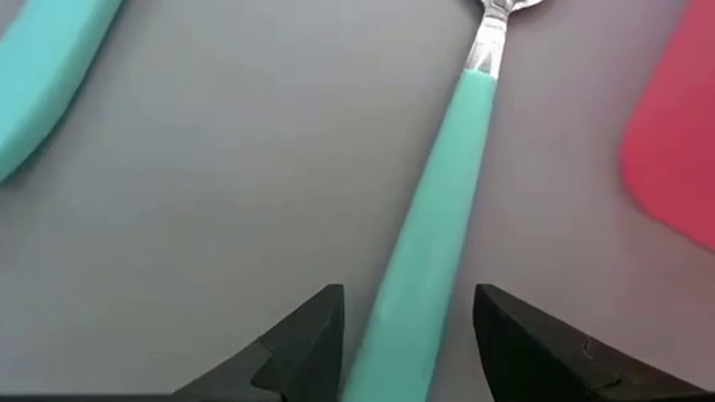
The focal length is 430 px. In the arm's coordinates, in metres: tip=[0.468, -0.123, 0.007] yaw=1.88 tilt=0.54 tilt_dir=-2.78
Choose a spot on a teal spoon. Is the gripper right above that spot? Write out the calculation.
Teal spoon: at (20, 89)
Going straight down, the gripper lands at: (420, 304)
Gap right in the picture: about -0.102 m
Gap up in the picture: about 0.053 m
Picture right, in the arm's axes = (cos(yaw), sin(yaw)) = (cos(1.88), sin(1.88)) = (-0.304, 0.953)
Picture up, in the arm's axes = (-sin(yaw), cos(yaw)) = (-0.953, -0.304)
Move = gap right * picture right + gap up * picture up = -0.102 * (-0.304, 0.953) + 0.053 * (-0.953, -0.304) = (-0.020, -0.113) m
Target = tip + move = (0.468, -0.123) + (-0.020, -0.113) = (0.448, -0.236) m
Length of the move = sqrt((-0.020)^2 + (-0.113)^2) = 0.115 m
Lined up (within 0.02 m)? 0.115 >= 0.02, so no
